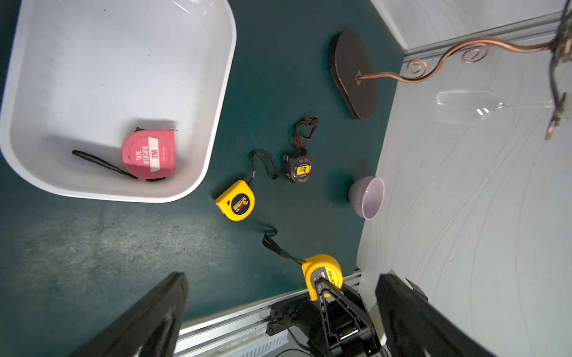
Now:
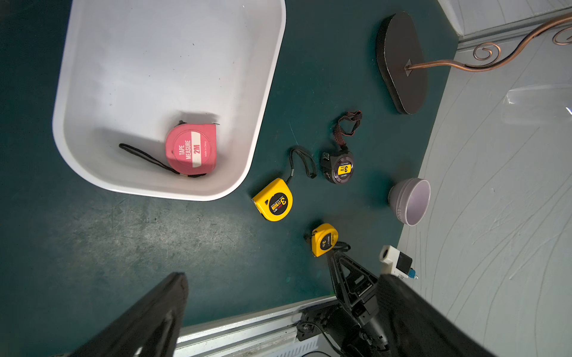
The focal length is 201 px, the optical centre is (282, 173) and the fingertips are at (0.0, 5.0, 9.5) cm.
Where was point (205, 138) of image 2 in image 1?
[163, 143]
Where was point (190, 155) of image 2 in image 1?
[147, 160]
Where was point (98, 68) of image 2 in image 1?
[48, 78]
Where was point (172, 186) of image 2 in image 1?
[129, 190]
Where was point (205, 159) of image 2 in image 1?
[163, 163]
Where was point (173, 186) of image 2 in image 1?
[131, 190]
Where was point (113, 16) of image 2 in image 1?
[63, 28]
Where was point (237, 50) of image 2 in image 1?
[194, 61]
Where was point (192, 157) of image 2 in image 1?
[150, 162]
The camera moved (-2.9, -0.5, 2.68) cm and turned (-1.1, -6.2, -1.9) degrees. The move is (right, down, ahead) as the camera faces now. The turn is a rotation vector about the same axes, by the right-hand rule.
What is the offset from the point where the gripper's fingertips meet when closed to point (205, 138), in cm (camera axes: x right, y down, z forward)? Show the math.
Match in image 1: (163, 143)
Lens distortion: small
Corrected for the turn = (163, 143) rotated by (1.1, 6.2, 1.9) degrees = (191, 137)
Parallax in x = 191 − 205 = -14 px
Pixels from centre = 191 − 282 = -91 px
Depth = (focal length × move right − pixels from centre × move ahead) / parallax = (201 × (-2.9) − (-91) × 2.68) / (-14) = (-582.9 − (-243.88)) / (-14) = -339.02 / (-14) = 24.2 cm
Right of the camera ≈ -9.4 cm
Down from the camera ≈ -3.9 cm
Offset = (right, down, depth) − fingertips = (-9.4, -3.9, 24.2) − (0.0, 5.0, 9.5) = (-9.4, -8.9, 14.7) cm
Between the fingers? no
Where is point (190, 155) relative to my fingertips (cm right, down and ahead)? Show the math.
Match in image 1: (147, 160)
Lens distortion: small
Corrected for the turn = (147, 160) rotated by (1.1, 6.2, 1.9) degrees = (177, 153)
Parallax in x = 177 − 190 = -13 px
Pixels from centre = 177 − 282 = -105 px
Depth = (focal length × move right − pixels from centre × move ahead) / parallax = (201 × (-2.9) − (-105) × 2.68) / (-13) = (-582.9 − (-281.4)) / (-13) = -301.5 / (-13) = 23.2 cm
Right of the camera ≈ -10.7 cm
Down from the camera ≈ -1.9 cm
Offset = (right, down, depth) − fingertips = (-10.7, -1.9, 23.2) − (0.0, 5.0, 9.5) = (-10.7, -6.9, 13.7) cm
Between the fingers? no
